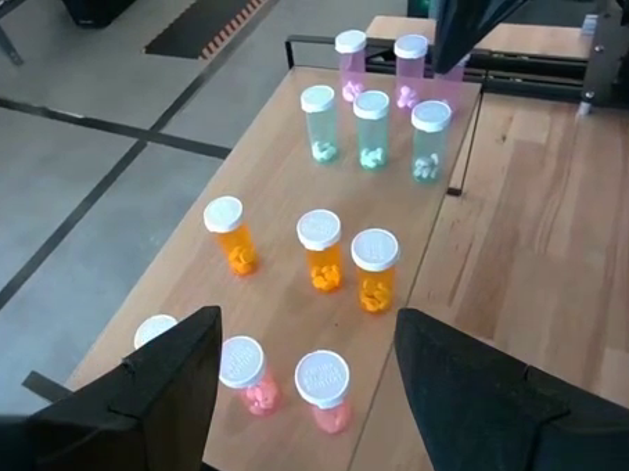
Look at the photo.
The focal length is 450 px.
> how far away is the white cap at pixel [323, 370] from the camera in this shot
0.222 m
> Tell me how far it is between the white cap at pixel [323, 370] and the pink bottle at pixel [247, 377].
0.039 m
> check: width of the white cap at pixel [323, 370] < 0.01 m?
no
